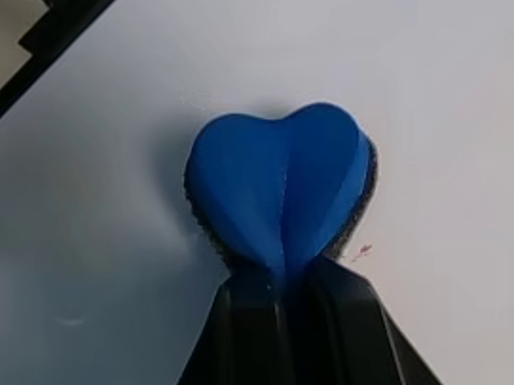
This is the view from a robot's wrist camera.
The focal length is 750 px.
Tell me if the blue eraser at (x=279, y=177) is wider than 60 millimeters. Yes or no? no
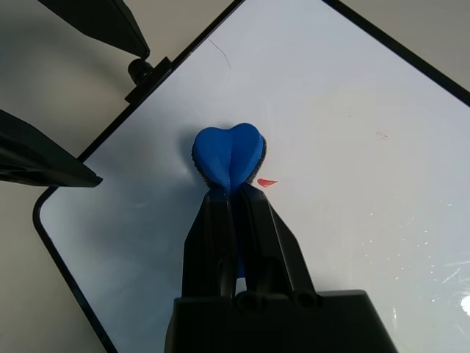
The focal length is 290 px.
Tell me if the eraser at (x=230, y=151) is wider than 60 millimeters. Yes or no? no
